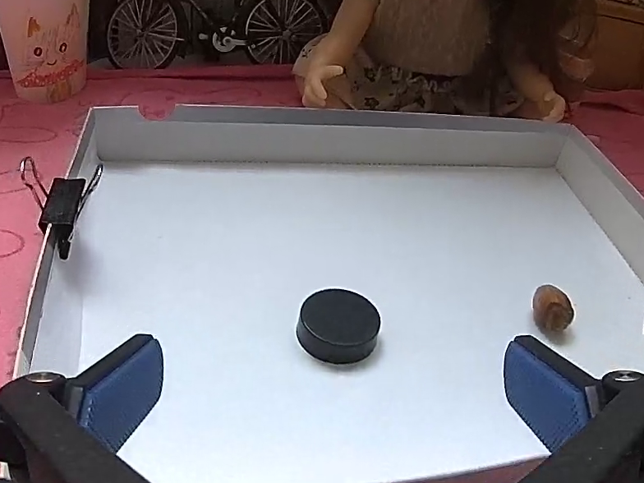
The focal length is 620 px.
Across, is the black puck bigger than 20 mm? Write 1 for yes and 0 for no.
1
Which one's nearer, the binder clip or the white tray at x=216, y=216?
The binder clip
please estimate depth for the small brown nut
267 mm
